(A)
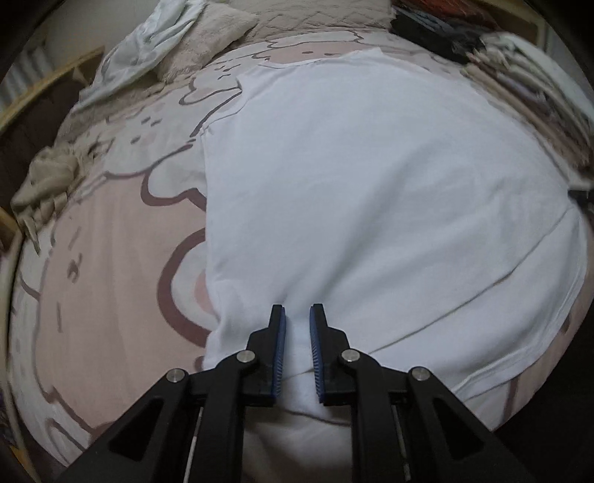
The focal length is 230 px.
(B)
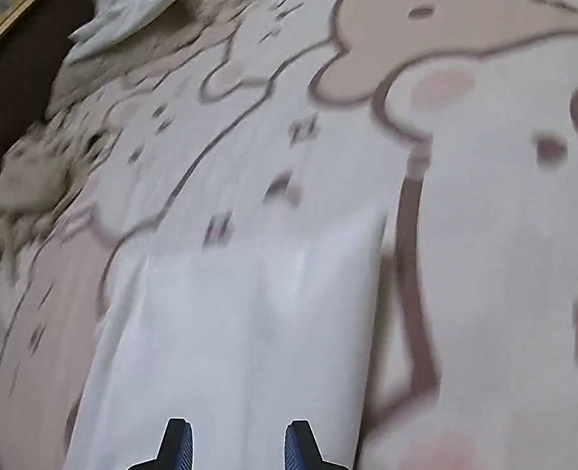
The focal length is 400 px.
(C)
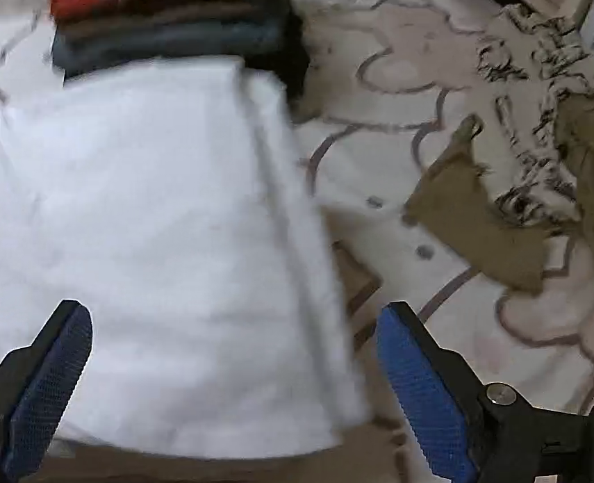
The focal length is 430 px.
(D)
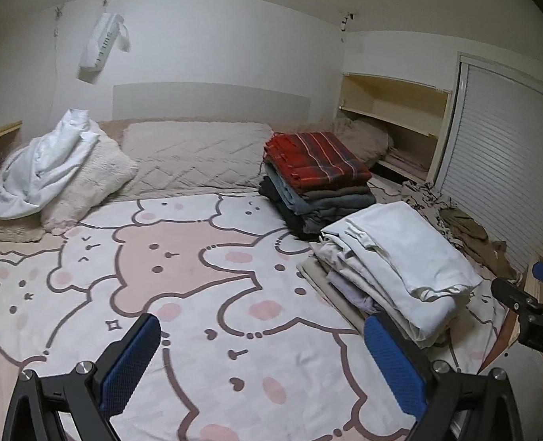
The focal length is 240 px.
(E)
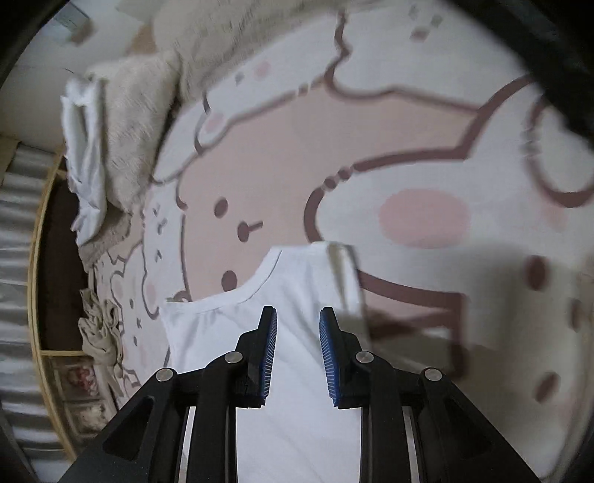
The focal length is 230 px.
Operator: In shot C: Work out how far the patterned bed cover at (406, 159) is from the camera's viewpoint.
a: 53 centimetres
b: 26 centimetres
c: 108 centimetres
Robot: a
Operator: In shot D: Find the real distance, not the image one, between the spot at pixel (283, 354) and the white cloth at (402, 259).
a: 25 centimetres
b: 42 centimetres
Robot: a
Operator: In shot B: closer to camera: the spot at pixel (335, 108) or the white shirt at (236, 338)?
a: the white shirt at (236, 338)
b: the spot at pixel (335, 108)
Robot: a
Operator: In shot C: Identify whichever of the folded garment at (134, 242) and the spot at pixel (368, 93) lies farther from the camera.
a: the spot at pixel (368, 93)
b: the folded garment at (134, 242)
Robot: a
